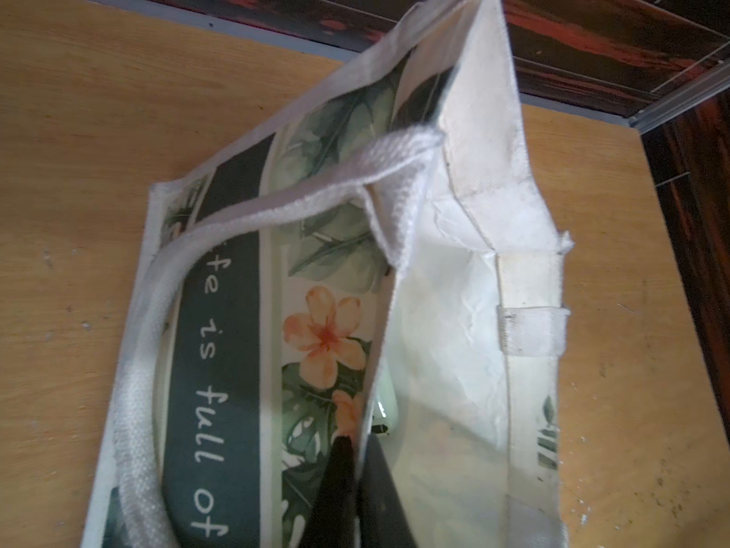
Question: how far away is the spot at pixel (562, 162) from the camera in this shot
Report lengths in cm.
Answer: 56.6 centimeters

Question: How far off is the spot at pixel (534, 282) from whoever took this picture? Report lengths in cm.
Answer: 21.3 centimeters

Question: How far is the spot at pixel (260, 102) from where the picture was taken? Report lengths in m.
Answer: 0.350 meters

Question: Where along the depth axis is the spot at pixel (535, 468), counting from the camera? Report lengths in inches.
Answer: 8.0 inches

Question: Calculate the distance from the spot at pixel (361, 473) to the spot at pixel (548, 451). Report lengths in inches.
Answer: 7.3 inches

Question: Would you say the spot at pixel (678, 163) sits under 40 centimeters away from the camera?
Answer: no

